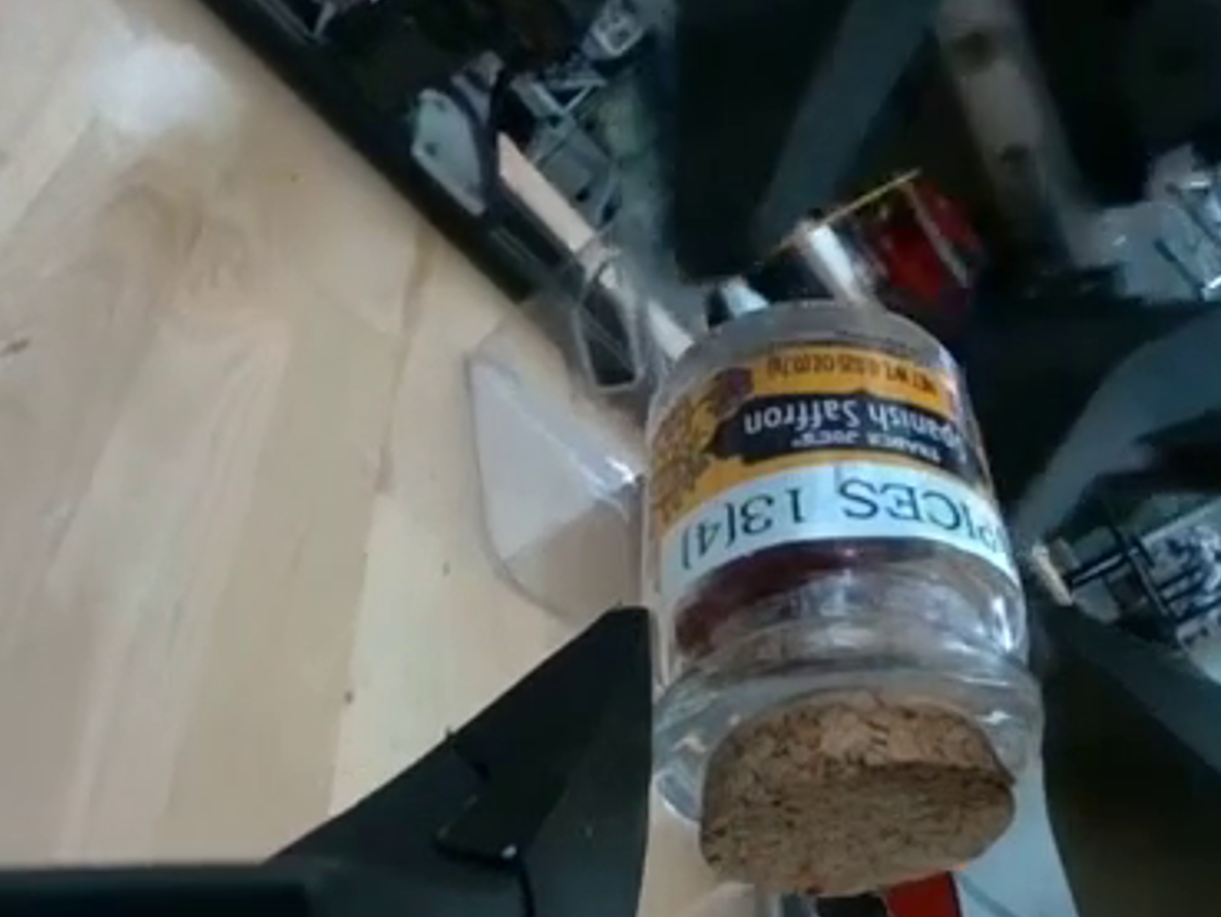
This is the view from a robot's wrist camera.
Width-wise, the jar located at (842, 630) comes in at 3.5 cm.
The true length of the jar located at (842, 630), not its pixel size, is 5.8 cm.
